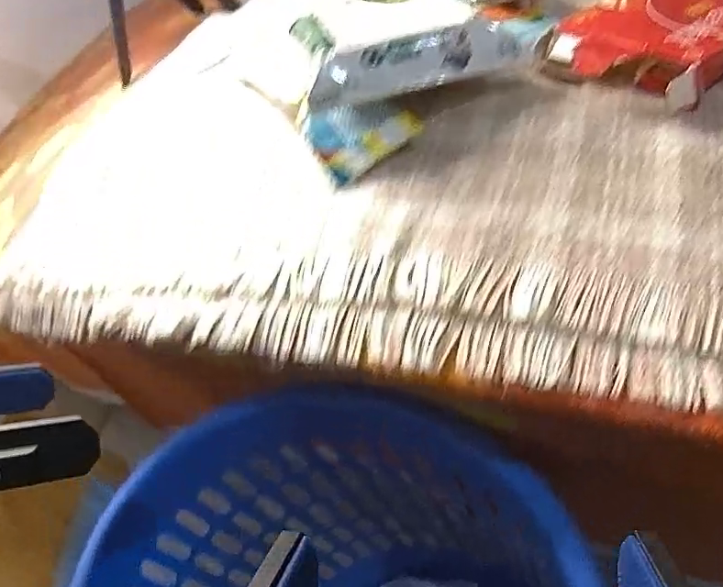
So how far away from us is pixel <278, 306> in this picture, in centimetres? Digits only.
20.5
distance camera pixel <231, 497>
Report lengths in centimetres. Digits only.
27.6
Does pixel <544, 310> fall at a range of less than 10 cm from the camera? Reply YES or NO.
NO.
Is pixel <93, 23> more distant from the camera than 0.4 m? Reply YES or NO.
YES.
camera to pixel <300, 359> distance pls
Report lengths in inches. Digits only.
7.5
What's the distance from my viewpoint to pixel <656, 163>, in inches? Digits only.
7.3
